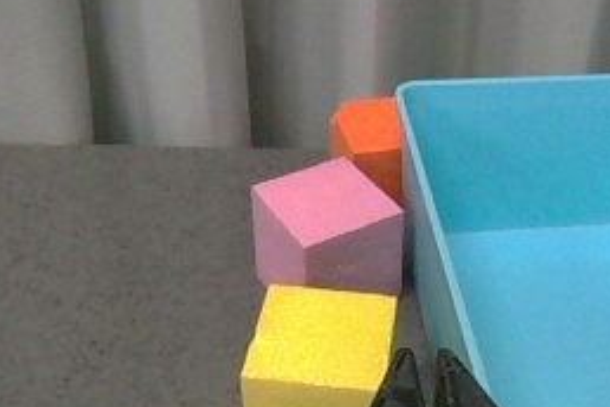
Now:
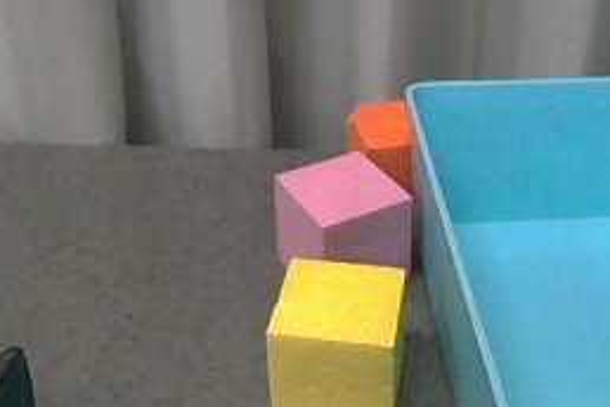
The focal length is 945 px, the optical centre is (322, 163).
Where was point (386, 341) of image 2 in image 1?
[374, 385]
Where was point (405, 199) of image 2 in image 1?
[394, 213]
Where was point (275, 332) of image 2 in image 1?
[251, 375]
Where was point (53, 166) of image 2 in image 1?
[12, 170]
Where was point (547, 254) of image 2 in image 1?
[549, 266]
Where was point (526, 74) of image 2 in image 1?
[523, 65]
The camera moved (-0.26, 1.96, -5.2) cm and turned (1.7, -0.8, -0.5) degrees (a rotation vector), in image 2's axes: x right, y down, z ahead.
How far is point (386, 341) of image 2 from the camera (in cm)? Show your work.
In image 1: (374, 385)
Lens distortion: small
Corrected for the turn = (374, 385) rotated by (-1.7, 0.8, 0.5) degrees = (386, 416)
Shift in y = 416 - 341 = 75 px
Pixels from centre = 416 - 163 = 253 px
Depth = (focal length × move down - pixels from centre × move ahead) / shift = (945 × 1.96 - 253 × (-5.2)) / 75 = (1852.2 - (-1315.6)) / 75 = 3167.8 / 75 = 42.2 cm
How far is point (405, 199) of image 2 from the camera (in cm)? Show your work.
In image 1: (394, 213)
Lens distortion: small
Corrected for the turn = (394, 213) rotated by (-1.7, 0.8, 0.5) degrees = (407, 242)
Shift in y = 242 - 199 = 43 px
Pixels from centre = 242 - 163 = 79 px
Depth = (focal length × move down - pixels from centre × move ahead) / shift = (945 × 1.96 - 79 × (-5.2)) / 43 = (1852.2 - (-410.8)) / 43 = 2263 / 43 = 52.6 cm
